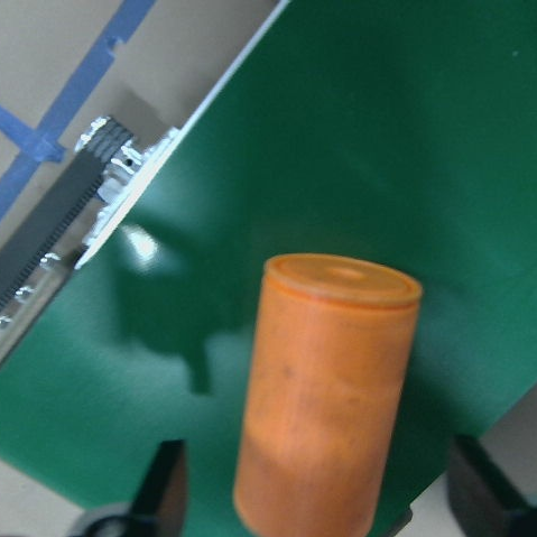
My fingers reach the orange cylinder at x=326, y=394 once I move 0.2 cm right, 2.5 cm up and 1.3 cm back.
